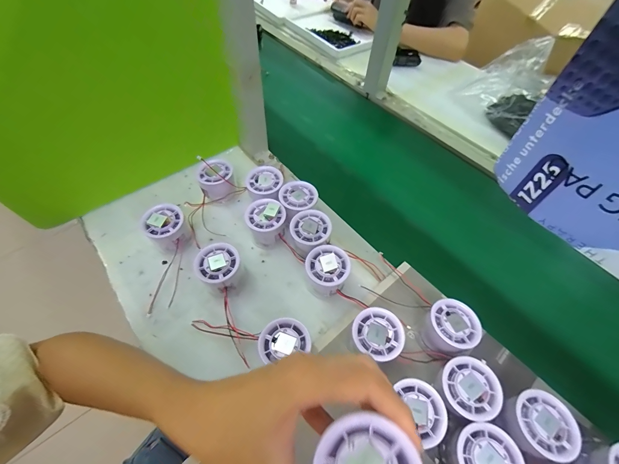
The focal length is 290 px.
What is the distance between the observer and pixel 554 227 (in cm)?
19.9

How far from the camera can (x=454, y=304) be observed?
1.154ft

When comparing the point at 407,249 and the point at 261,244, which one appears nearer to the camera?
the point at 261,244

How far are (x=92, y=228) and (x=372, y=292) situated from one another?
17.74 inches

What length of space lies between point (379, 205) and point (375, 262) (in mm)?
185

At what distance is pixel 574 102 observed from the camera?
0.549ft

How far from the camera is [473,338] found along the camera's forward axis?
0.329 metres

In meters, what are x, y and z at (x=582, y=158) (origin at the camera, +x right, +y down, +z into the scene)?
(0.160, -0.043, 0.171)

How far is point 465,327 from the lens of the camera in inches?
13.09

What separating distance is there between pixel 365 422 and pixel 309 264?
0.219m

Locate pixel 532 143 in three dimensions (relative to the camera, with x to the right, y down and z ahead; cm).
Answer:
(15.0, -6.0, 19.5)

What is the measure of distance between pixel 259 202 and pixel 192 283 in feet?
0.497

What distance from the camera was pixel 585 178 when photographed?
173mm

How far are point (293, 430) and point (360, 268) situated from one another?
0.278m

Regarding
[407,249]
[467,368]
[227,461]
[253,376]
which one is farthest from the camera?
[407,249]

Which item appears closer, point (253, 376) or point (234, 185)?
point (253, 376)

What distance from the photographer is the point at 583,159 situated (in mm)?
170

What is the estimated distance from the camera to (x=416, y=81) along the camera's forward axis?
0.757 m

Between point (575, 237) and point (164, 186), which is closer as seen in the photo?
point (575, 237)

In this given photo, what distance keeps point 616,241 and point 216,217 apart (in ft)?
1.493

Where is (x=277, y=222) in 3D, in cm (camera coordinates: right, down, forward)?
(-4.5, -1.4, 41.5)

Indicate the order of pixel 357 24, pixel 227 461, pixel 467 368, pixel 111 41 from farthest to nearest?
pixel 357 24 → pixel 111 41 → pixel 467 368 → pixel 227 461

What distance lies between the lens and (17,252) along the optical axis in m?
1.422
